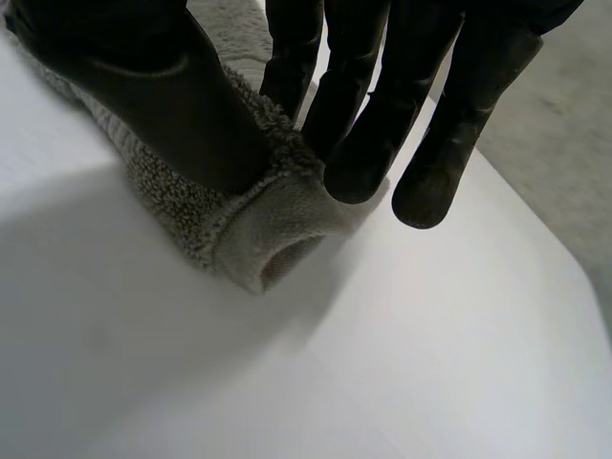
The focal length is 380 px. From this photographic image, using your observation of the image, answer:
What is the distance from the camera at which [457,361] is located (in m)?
0.206

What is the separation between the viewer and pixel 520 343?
27.2 centimetres

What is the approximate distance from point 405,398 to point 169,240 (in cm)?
12.0

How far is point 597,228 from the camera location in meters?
0.549

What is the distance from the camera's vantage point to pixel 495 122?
562mm

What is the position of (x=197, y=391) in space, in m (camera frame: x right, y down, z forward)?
(-0.031, 0.049, 0.110)

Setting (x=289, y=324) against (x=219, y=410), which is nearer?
(x=219, y=410)

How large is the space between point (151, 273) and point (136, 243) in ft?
0.037

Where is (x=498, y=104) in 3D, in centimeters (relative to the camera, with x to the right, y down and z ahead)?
(28.9, -18.0, 55.2)

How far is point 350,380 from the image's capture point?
5.89 inches

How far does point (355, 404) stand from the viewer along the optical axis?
0.145 metres

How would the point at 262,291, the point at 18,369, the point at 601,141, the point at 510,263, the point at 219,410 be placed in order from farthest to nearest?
the point at 601,141
the point at 510,263
the point at 262,291
the point at 219,410
the point at 18,369

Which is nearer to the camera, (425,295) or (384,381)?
(384,381)

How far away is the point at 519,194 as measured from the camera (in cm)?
58.2

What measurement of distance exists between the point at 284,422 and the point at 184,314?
48 mm

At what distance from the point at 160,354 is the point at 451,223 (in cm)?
26.8

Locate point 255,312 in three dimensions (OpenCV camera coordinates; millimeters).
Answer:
(-17, 32, 139)

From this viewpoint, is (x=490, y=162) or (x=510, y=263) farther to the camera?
(x=490, y=162)

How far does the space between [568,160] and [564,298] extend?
0.765ft

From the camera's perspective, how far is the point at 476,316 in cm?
25.1

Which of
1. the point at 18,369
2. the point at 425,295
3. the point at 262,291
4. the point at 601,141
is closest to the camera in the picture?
the point at 18,369

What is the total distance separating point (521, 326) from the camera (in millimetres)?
291

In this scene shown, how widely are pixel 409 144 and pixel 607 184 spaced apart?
1.162 feet
